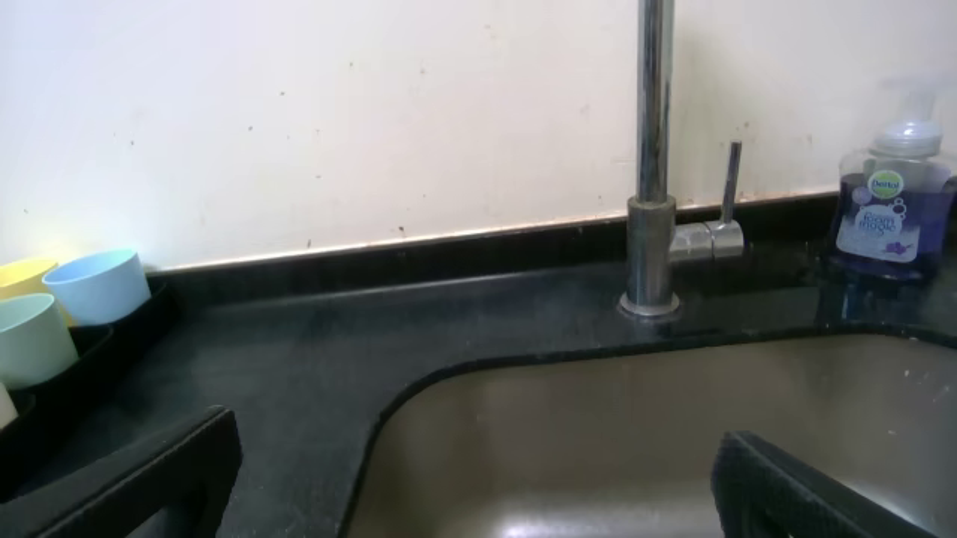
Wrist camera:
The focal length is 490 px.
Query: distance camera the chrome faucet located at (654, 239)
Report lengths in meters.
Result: ~0.396 metres
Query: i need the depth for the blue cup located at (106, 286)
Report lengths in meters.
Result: ~0.453 metres
